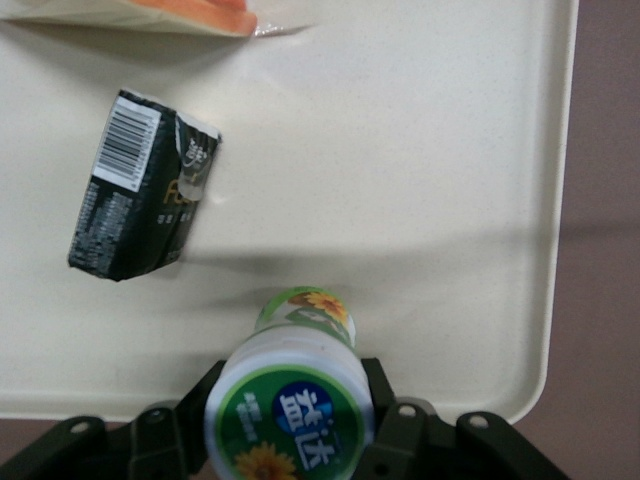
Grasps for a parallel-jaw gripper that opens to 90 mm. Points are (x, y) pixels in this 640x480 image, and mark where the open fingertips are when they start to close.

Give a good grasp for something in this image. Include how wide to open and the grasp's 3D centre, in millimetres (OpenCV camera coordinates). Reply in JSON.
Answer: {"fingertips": [[142, 281], [170, 91]], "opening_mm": 90, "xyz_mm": [-79, -24, 179]}

